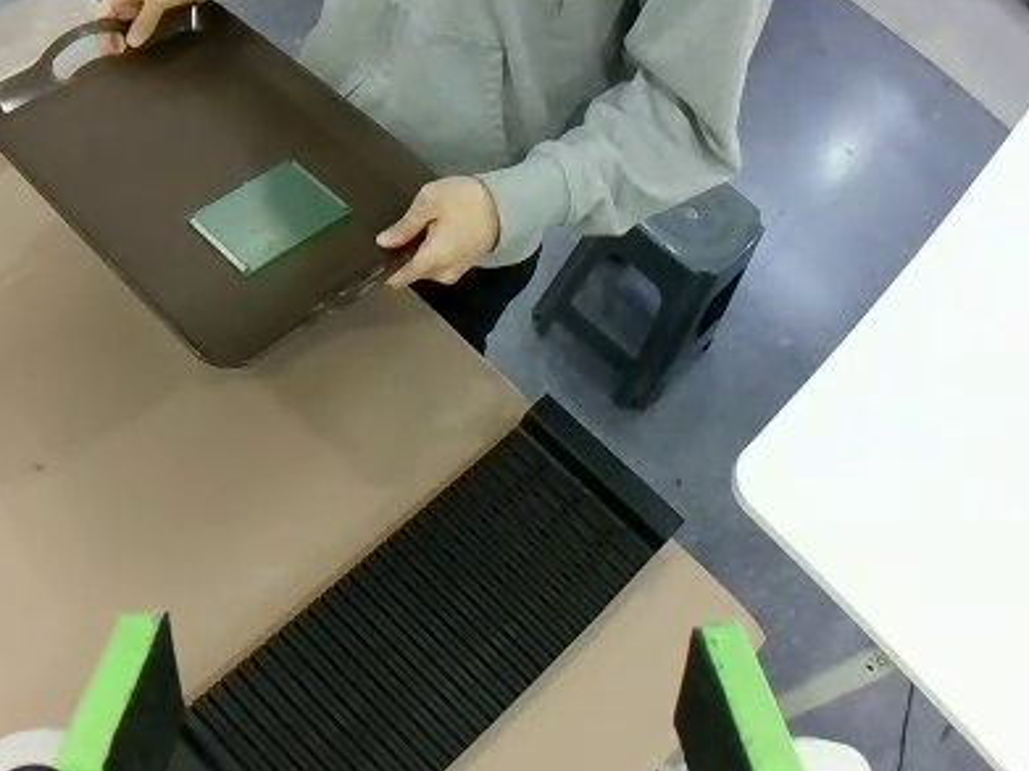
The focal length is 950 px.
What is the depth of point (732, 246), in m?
1.68
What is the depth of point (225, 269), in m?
0.75
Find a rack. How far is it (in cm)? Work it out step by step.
Position in the image: (430, 653)
Opposite edges: (352, 568), (493, 724)
Size in pixels = √((493 - 352)² + (724 - 568)²) = 210 px
Physical size ≈ 17.9 cm
Depth = focal length · physical size / size in pixels = 950 · 17.9 / 210 = 81.0 cm
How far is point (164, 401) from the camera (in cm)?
87.6
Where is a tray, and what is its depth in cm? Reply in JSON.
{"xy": [140, 117], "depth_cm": 83.2}
